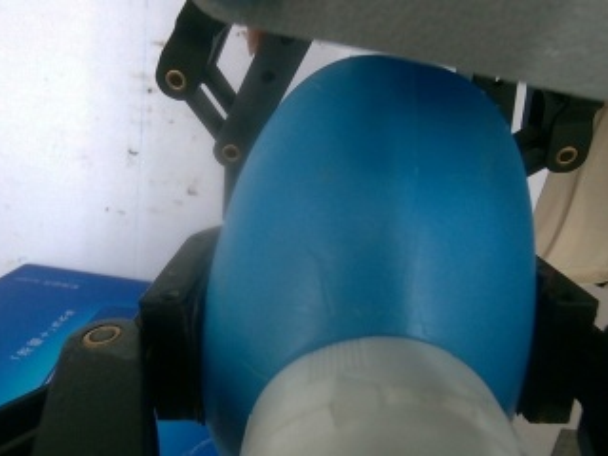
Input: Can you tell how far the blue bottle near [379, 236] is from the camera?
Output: 65 mm
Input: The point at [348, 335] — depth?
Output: 63 mm
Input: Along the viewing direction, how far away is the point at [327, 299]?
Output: 64 mm
